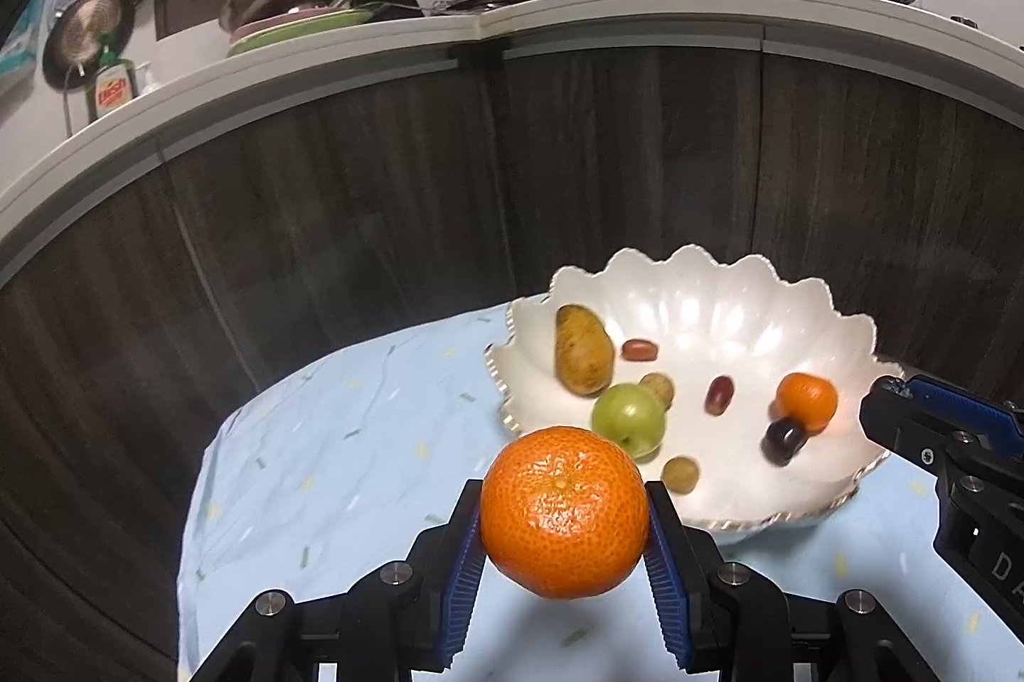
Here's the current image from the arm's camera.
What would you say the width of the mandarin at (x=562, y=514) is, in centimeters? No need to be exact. It's about 4 cm across.
